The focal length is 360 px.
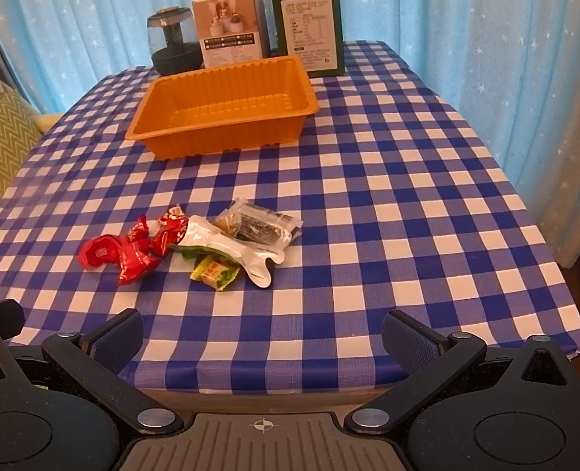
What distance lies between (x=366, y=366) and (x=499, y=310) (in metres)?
0.144

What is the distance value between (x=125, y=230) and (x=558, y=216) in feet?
4.671

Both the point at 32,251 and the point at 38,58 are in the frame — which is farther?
the point at 38,58

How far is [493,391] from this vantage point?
6.2cm

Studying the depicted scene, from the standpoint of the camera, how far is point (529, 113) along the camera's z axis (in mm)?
899

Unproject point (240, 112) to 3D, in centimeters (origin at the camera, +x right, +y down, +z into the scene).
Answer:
(-8.4, -21.2, 60.4)

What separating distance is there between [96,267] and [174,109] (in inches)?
14.42

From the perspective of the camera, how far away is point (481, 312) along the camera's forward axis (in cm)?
30.2

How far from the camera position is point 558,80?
0.810 metres

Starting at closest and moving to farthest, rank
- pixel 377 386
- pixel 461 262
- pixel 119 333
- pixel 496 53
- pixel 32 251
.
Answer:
1. pixel 119 333
2. pixel 377 386
3. pixel 461 262
4. pixel 32 251
5. pixel 496 53

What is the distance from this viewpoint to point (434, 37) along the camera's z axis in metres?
0.854

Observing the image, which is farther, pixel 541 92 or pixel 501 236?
pixel 541 92

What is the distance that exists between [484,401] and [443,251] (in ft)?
1.063

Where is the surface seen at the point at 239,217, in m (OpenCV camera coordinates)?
(-0.052, -0.019, 0.380)

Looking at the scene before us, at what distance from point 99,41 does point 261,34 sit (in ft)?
2.514

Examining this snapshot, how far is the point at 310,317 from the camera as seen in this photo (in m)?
0.323

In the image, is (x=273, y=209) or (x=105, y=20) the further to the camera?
(x=105, y=20)

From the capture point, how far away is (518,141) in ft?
3.188

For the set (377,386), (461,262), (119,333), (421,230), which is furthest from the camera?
(421,230)

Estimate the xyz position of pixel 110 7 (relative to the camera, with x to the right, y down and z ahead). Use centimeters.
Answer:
(-60.0, -78.4, 96.1)

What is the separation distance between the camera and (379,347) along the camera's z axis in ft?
0.950

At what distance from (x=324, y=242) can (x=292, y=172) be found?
0.134 m

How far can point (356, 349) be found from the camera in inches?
11.52
